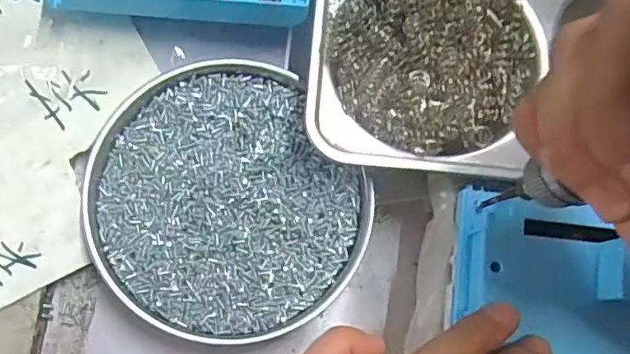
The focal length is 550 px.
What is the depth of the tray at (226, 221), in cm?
27.5
